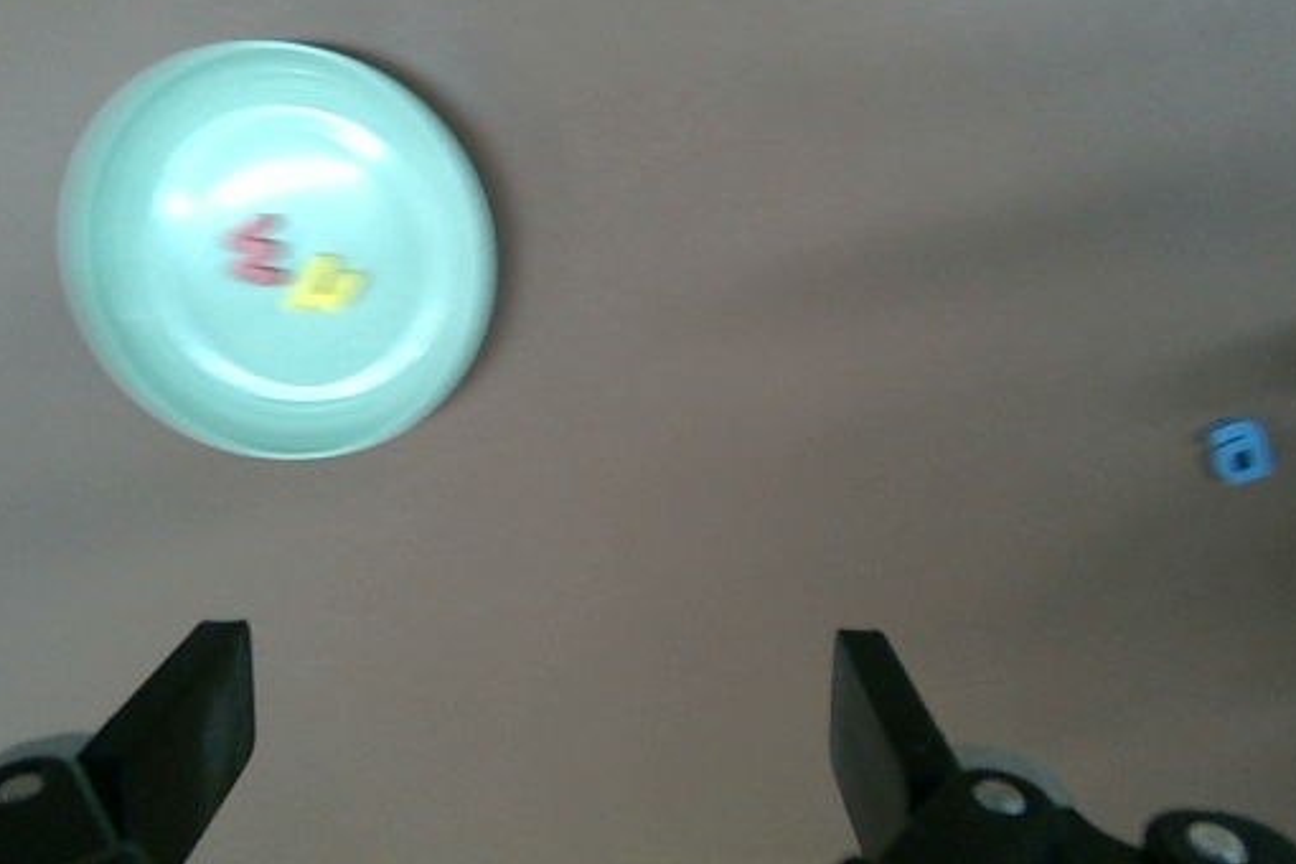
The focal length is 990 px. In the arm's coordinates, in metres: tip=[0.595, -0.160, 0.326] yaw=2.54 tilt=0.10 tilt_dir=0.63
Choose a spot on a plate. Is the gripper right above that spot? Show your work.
Plate: at (280, 257)
Going straight down, the gripper lands at: (608, 311)
Gap right in the image ≈ -0.160 m
Gap up in the image ≈ 0.031 m
Image right, in the arm's axes = (cos(yaw), sin(yaw)) = (cos(2.54), sin(2.54)) = (-0.824, 0.566)
Image up, in the arm's axes = (-sin(yaw), cos(yaw)) = (-0.566, -0.824)
Move = gap right × image right + gap up × image up = -0.160 × (-0.824, 0.566) + 0.031 × (-0.566, -0.824) = (0.114, -0.116) m
New position = tip + move = (0.595, -0.160) + (0.114, -0.116) = (0.709, -0.276) m
Length of the move = √(0.114² + (-0.116)²) = 0.163 m
Lined up (within 0.02 m)? 0.163 ≥ 0.02, so no
